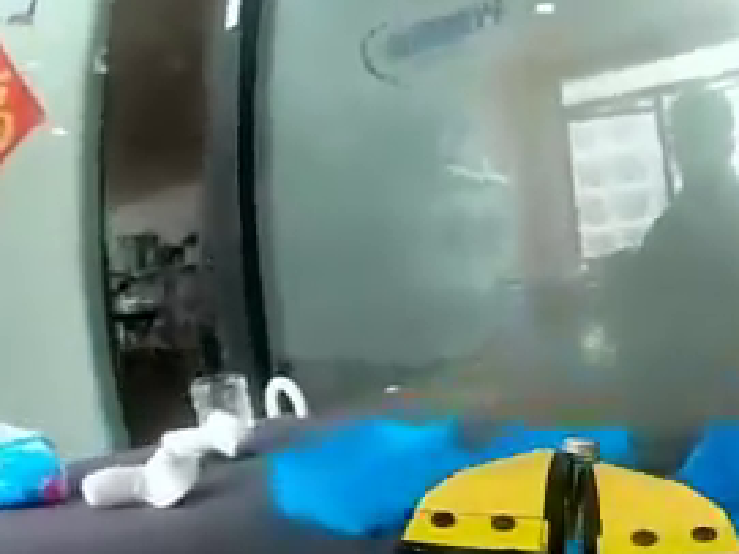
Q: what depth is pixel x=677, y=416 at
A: Roughly 55.3cm from the viewpoint.
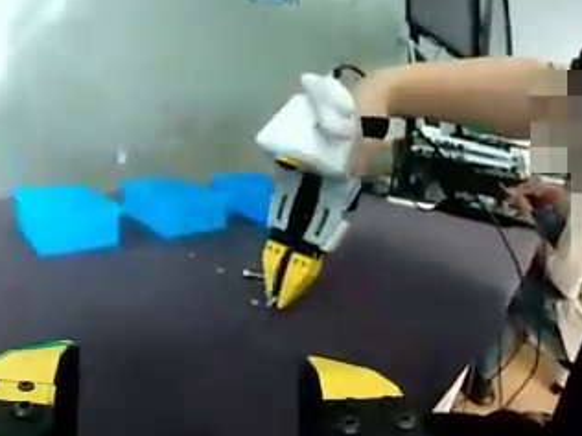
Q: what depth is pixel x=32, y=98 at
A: Roughly 57.8cm from the viewpoint.
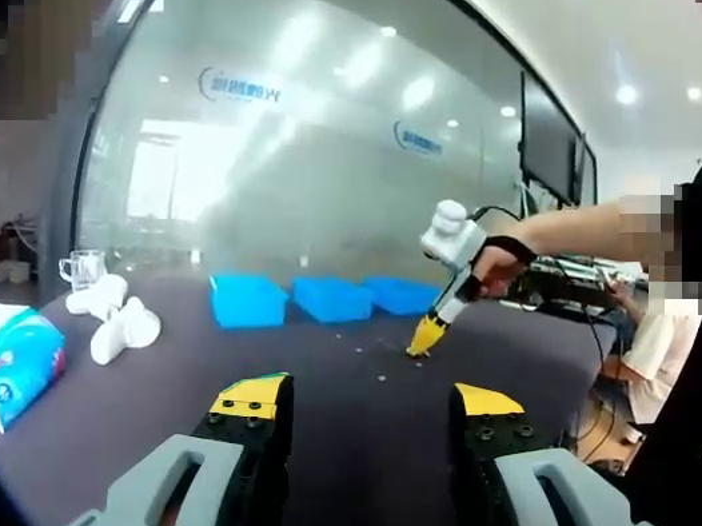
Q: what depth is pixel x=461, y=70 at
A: Roughly 100.6cm from the viewpoint.
